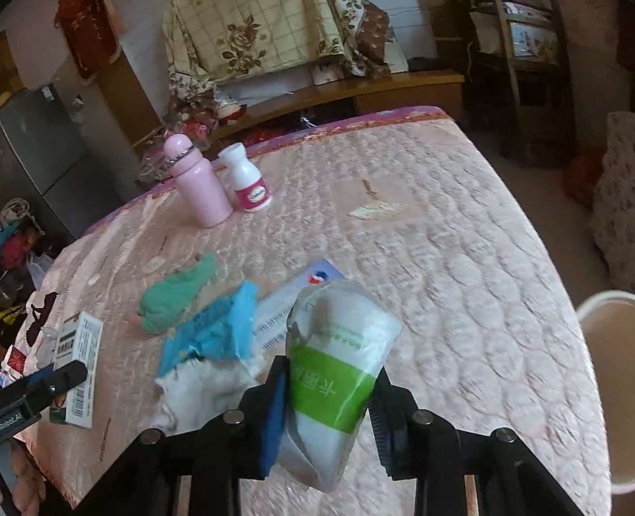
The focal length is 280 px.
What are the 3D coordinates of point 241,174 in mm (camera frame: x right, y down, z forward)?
(-113, -127, 400)

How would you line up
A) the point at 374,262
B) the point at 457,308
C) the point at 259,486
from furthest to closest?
the point at 374,262, the point at 457,308, the point at 259,486

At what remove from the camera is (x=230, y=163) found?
0.389 metres

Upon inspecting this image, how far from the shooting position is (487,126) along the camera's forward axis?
1285mm

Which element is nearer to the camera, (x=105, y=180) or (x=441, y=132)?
(x=441, y=132)

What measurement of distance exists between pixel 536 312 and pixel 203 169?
46.0 cm

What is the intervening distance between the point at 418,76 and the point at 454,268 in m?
1.286

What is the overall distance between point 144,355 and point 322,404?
31.6cm

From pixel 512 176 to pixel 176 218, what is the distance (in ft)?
4.168

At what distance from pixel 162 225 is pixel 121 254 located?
13.0 centimetres

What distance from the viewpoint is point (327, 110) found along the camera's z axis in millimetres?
1335

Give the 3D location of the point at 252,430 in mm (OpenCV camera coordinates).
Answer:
(-19, 48, 68)

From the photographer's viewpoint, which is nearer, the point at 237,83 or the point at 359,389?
the point at 359,389

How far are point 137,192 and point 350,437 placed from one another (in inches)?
99.74

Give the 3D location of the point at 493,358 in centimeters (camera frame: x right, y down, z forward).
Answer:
(13.5, 7.3, 17.6)

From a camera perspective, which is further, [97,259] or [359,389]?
[97,259]

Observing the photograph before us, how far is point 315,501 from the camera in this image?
142 mm

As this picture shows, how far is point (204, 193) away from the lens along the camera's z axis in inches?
16.42

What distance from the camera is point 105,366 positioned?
0.309 m

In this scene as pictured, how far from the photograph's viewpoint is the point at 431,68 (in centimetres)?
117.8

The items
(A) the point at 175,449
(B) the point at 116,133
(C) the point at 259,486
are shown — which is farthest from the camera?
(B) the point at 116,133

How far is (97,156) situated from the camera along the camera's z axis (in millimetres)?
1713

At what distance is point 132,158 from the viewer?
177.6 centimetres
